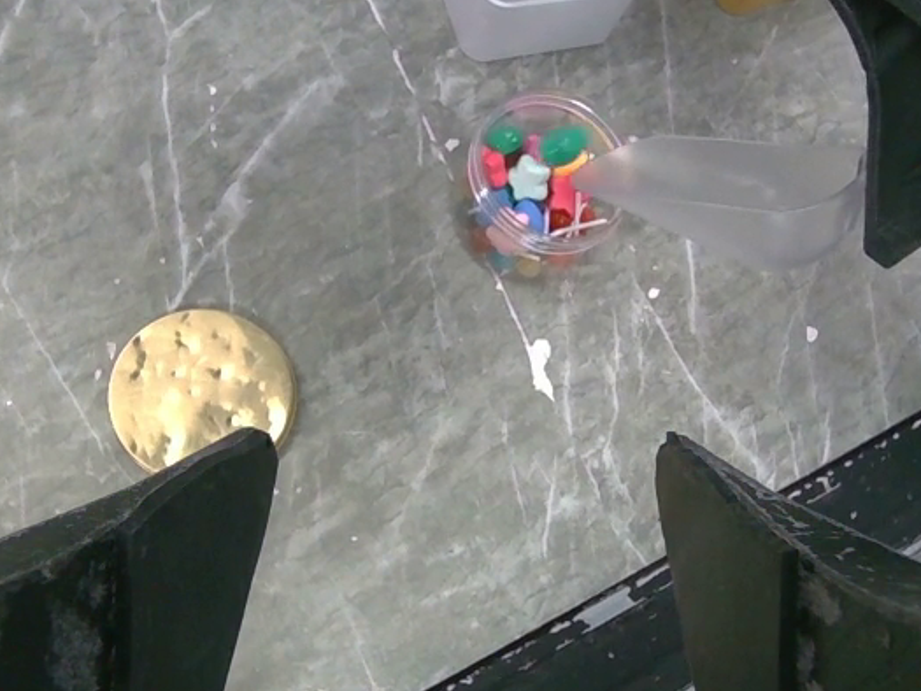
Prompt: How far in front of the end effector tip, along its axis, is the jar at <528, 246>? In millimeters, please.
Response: Around 209 mm forward.

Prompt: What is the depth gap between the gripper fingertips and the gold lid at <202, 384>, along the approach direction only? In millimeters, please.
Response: 130 mm forward.

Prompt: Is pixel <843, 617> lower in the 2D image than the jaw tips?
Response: Yes.

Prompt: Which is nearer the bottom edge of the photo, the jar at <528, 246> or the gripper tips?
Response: The gripper tips are nearer the bottom of the photo than the jar at <528, 246>.

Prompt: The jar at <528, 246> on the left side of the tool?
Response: No.

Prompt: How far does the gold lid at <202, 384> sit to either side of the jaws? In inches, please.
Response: About 5.1 in to the left, I think.

